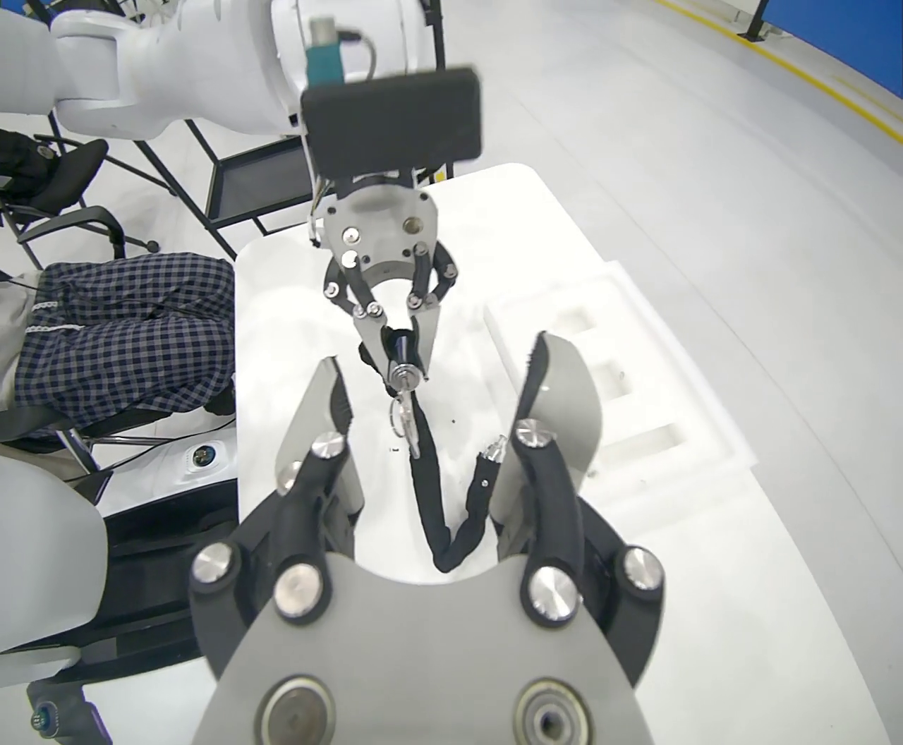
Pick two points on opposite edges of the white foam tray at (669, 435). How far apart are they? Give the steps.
Actual size ≈ 28.9 cm
Edges: (549, 291), (680, 490)
Size in the image = sqrt((680 - 549)^2 + (490 - 291)^2) = 238 px
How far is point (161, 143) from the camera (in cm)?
217.1
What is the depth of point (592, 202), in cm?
147.7
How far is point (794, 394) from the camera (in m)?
0.974
